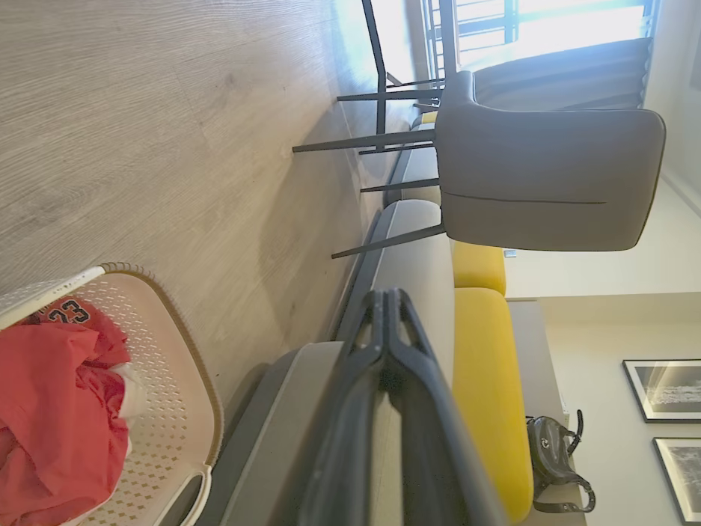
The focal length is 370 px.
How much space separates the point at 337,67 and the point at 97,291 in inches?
50.82

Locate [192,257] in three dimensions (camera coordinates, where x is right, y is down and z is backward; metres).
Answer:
(-0.284, -0.011, -0.695)

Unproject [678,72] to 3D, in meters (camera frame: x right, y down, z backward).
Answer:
(2.981, -1.739, -2.849)

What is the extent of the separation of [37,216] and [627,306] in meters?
3.299

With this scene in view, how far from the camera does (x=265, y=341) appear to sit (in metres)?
0.901

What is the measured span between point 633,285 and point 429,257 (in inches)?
83.95

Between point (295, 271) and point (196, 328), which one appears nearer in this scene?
point (196, 328)

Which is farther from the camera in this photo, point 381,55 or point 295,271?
point 381,55

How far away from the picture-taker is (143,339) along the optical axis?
0.484 metres

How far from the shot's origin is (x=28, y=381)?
377mm

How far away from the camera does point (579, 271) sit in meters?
2.733

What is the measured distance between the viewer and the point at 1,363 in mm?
366

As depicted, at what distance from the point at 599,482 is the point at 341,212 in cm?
216.7

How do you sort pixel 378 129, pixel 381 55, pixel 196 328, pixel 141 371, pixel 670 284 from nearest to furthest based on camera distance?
pixel 141 371 < pixel 196 328 < pixel 381 55 < pixel 378 129 < pixel 670 284

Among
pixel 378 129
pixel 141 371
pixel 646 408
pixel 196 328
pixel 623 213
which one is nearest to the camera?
pixel 141 371

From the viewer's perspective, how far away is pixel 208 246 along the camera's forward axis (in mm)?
737

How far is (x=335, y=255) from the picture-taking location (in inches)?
51.01

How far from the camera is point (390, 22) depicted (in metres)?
2.251

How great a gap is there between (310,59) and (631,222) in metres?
1.083

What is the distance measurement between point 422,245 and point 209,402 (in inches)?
45.23

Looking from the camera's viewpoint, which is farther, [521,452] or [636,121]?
[521,452]

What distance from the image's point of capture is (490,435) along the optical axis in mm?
1582

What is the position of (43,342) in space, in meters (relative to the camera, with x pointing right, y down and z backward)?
(-0.306, 0.079, -0.391)
